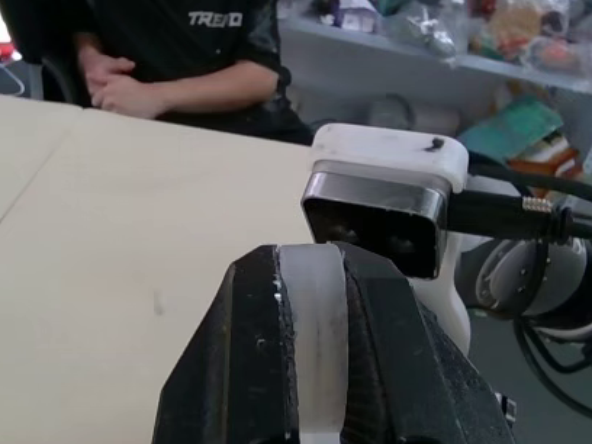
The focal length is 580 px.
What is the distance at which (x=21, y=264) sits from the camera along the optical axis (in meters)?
0.418

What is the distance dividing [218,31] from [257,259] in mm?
992

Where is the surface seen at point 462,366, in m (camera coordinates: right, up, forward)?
(0.021, -0.018, 0.074)

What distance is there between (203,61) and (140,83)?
131mm

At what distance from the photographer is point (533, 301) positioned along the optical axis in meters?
0.293

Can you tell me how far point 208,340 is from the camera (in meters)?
0.073

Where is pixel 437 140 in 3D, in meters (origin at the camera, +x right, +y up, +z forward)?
(0.040, 0.023, 0.166)

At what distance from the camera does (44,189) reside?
51.1cm

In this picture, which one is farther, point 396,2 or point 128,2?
point 396,2

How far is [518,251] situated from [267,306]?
23.3cm

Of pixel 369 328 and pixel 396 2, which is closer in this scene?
pixel 369 328

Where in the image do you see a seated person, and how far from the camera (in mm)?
(167, 7), 973 mm

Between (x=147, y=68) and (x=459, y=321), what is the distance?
0.923 m

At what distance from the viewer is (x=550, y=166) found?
174.1cm

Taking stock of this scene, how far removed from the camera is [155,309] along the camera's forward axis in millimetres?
409

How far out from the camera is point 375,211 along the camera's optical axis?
16.0 cm

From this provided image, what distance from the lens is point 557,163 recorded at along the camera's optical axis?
1.737 metres

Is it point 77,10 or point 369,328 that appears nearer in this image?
point 369,328
